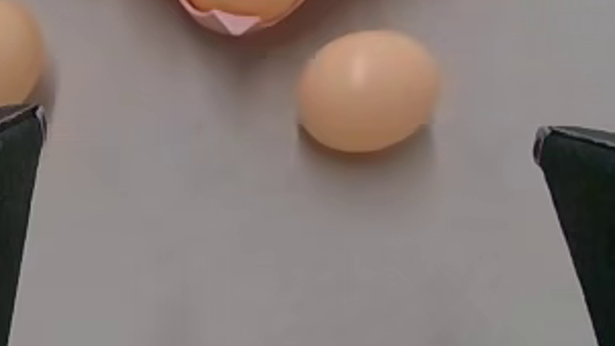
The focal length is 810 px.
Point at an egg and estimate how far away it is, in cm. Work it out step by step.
Position in the image: (369, 90)
Opposite edges: (298, 91), (438, 91)
Size in the image = 438 - 298 = 140 px
True size ~ 4.3 cm
Distance = focal length * true size / size in the image = 810 * 4.3 / 140 = 24.9 cm
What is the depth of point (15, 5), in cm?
24.7
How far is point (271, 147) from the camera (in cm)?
25.7
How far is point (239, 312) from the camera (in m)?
0.221
